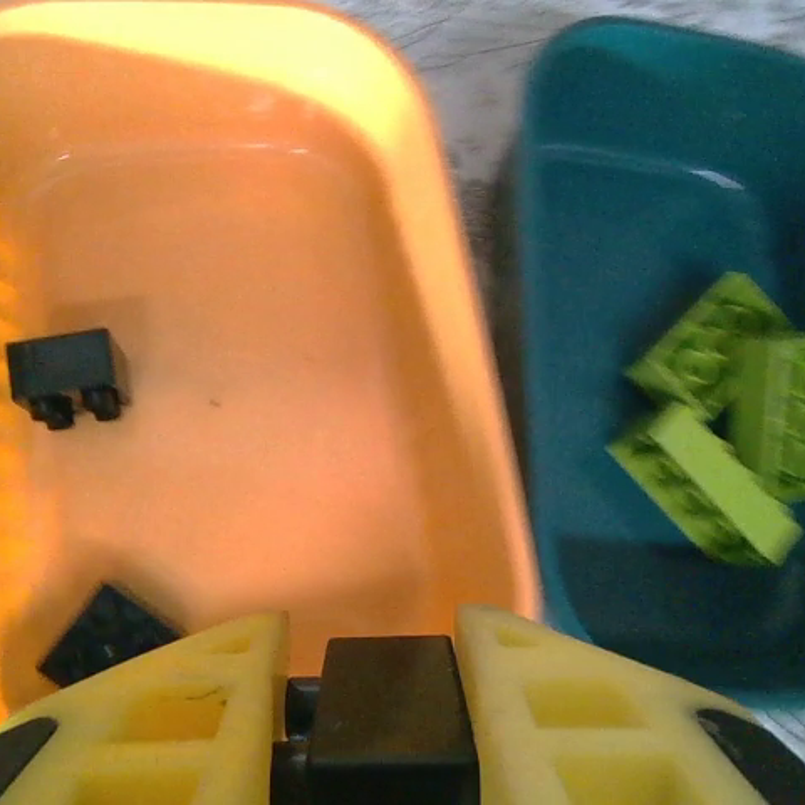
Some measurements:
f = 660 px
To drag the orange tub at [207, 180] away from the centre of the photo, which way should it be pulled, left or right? left
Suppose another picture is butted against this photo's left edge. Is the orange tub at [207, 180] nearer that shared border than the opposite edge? yes
